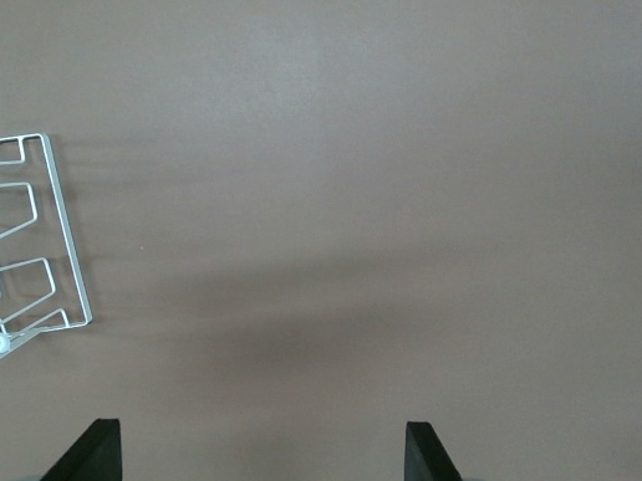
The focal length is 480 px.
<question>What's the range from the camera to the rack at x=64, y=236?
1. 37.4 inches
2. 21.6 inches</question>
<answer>2.</answer>
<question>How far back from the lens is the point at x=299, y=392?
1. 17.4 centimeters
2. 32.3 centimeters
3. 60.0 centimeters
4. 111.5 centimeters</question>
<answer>3.</answer>
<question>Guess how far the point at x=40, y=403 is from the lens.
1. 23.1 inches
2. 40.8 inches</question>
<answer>1.</answer>
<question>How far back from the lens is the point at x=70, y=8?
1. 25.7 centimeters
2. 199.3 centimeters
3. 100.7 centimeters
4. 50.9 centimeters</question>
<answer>4.</answer>
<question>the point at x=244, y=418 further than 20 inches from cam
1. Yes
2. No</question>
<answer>1.</answer>
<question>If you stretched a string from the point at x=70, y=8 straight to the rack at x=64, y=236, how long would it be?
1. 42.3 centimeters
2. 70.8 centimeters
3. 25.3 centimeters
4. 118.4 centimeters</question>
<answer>3.</answer>
